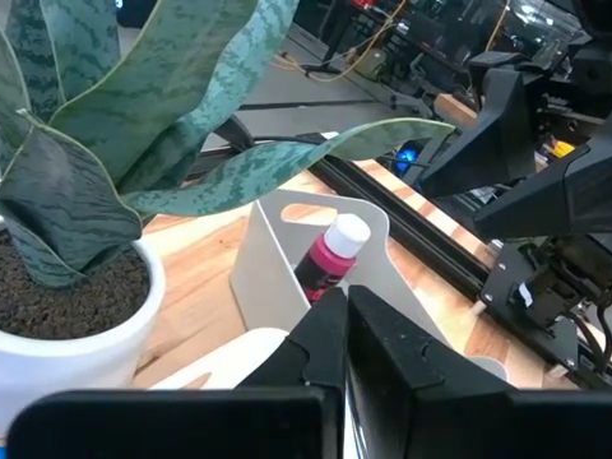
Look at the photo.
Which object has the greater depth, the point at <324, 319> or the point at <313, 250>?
the point at <313, 250>
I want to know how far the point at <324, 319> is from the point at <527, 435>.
5.1 centimetres
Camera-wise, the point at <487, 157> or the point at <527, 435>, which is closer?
the point at <527, 435>
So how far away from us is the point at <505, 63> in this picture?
22.9 centimetres
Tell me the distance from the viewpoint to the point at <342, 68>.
469.3 centimetres
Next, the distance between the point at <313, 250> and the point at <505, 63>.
17.0 centimetres
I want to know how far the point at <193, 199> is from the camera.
13.6 centimetres
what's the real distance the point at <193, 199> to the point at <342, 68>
492.8 centimetres
